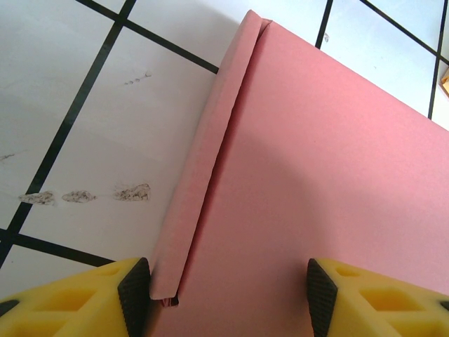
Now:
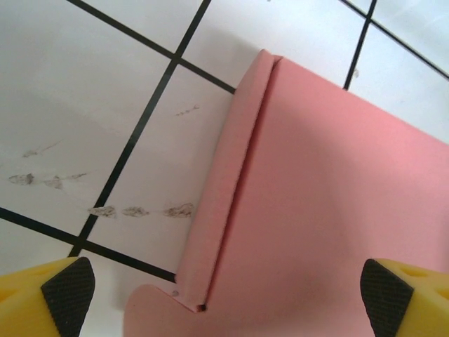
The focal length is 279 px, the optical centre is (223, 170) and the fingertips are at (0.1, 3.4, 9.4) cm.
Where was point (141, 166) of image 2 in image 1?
[84, 142]
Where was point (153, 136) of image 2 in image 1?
[97, 108]
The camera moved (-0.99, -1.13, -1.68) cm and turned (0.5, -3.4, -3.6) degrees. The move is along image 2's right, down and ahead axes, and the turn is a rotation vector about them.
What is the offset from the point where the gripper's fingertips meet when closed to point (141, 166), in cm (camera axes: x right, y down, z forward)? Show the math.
In image 1: (84, 142)
Lens distortion: small
Without the rotation = (84, 142) rotated by (-0.5, 3.4, 3.6) degrees = (106, 137)
Parallax in x = 106 − 141 = -35 px
Pixels from centre = 106 − 223 = -117 px
Depth = (focal length × move right − pixels from centre × move ahead) ÷ parallax = (279 × (-0.99) − (-117) × (-1.68)) ÷ (-35) = (-276.21 − 196.56) ÷ (-35) = -472.77 ÷ (-35) = 13.5 cm
Right of the camera = (x − centre x) × depth ÷ focal length = (141 − 223) × 13.5 ÷ 279 = -4.0 cm
Down from the camera = (y − centre y) × depth ÷ focal length = (166 − 170) × 13.5 ÷ 279 = -0.2 cm
From the fingertips = (right, down, depth) − fingertips = (-4.0, -0.2, 13.5) − (0.1, 3.4, 9.4) = (-4.1, -3.6, 4.1) cm
Between the fingers? no
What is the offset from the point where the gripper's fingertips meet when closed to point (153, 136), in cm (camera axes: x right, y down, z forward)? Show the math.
In image 1: (97, 108)
Lens distortion: small
Without the rotation = (97, 108) rotated by (-0.5, 3.4, 3.6) degrees = (121, 105)
Parallax in x = 121 − 153 = -32 px
Pixels from centre = 121 − 223 = -102 px
Depth = (focal length × move right − pixels from centre × move ahead) ÷ parallax = (279 × (-0.99) − (-102) × (-1.68)) ÷ (-32) = (-276.21 − 171.36) ÷ (-32) = -447.57 ÷ (-32) = 14.0 cm
Right of the camera = (x − centre x) × depth ÷ focal length = (153 − 223) × 14.0 ÷ 279 = -3.5 cm
Down from the camera = (y − centre y) × depth ÷ focal length = (136 − 170) × 14.0 ÷ 279 = -1.7 cm
From the fingertips = (right, down, depth) − fingertips = (-3.5, -1.7, 14.0) − (0.1, 3.4, 9.4) = (-3.6, -5.1, 4.6) cm
Between the fingers? no
